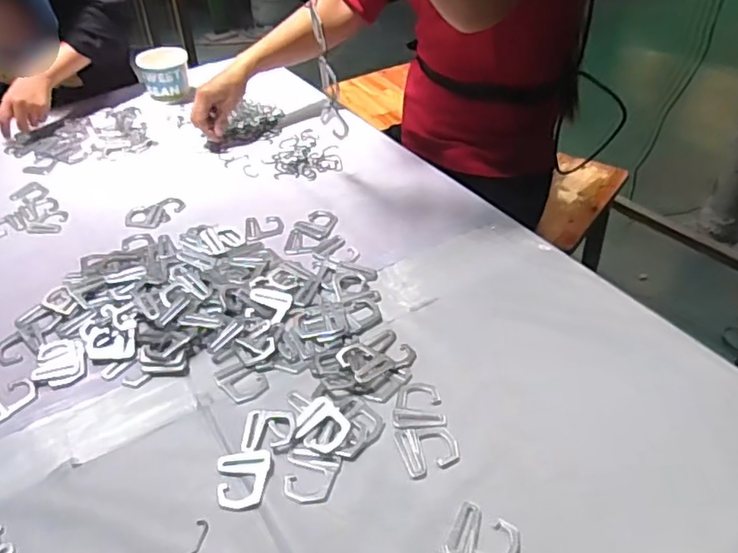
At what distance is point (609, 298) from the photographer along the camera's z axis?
0.675 meters

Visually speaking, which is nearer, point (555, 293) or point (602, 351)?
point (602, 351)

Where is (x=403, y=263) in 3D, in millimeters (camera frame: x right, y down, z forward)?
(41, -16, 738)

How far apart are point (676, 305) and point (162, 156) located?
1487 mm

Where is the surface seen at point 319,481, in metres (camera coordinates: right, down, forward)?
(-0.043, 0.177, 0.517)

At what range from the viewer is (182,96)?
43.27 inches

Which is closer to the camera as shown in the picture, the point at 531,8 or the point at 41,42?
the point at 531,8

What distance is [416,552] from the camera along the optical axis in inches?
18.61

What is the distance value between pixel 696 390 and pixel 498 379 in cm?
17.7

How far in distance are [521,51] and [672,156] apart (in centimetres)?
136.3

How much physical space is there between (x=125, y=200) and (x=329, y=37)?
0.438m

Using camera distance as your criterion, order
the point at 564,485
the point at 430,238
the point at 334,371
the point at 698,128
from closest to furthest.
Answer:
1. the point at 564,485
2. the point at 334,371
3. the point at 430,238
4. the point at 698,128

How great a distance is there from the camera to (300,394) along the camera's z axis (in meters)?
0.586

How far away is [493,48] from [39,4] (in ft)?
2.567

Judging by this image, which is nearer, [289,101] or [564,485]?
[564,485]

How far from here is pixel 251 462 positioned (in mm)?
533

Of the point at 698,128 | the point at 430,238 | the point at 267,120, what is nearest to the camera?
the point at 430,238

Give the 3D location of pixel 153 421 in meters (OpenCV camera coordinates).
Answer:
(-0.210, 0.142, 0.577)

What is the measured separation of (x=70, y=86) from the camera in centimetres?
112.0

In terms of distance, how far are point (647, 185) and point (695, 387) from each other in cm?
171.2

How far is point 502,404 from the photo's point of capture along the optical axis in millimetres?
579

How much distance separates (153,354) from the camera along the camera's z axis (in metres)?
0.626

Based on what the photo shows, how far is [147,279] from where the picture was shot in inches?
27.90
